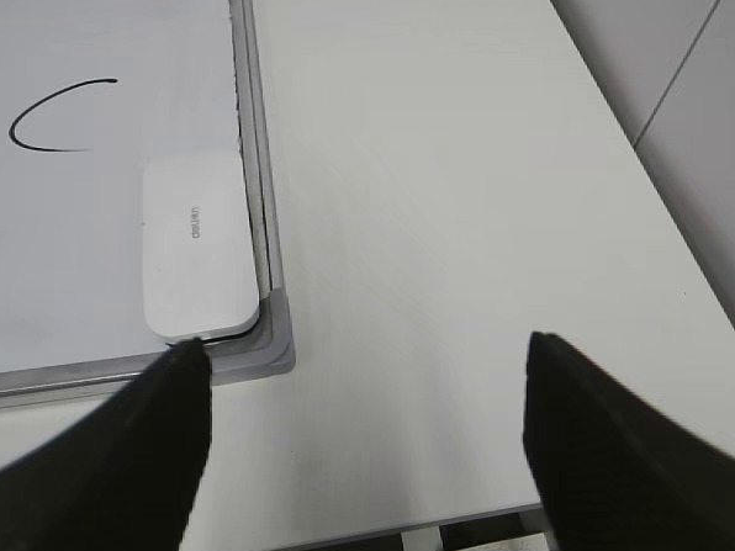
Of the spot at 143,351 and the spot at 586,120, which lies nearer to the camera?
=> the spot at 143,351
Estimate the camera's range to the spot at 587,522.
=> ~9.6 cm
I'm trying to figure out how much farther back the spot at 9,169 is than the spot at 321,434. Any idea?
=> ~8.1 cm
